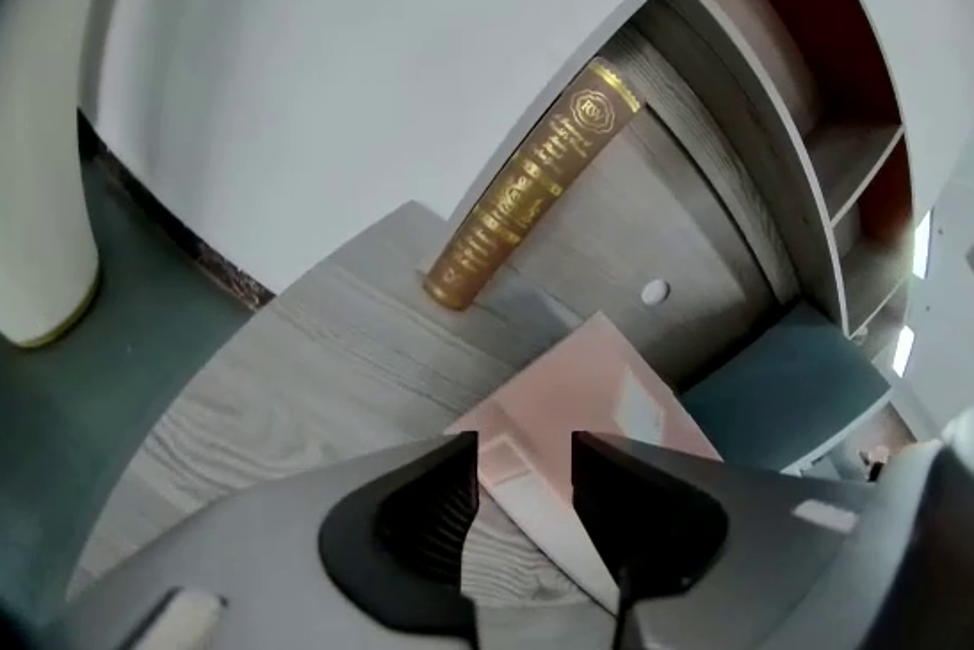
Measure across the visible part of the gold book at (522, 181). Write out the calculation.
Physical size ≈ 4.4 cm
Edge pixels: (504, 165), (551, 206)
Size in pixels = √((551 − 504)² + (206 − 165)²) = 62 px
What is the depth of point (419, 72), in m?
0.249
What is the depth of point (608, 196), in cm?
33.0
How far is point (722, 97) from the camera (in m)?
0.198
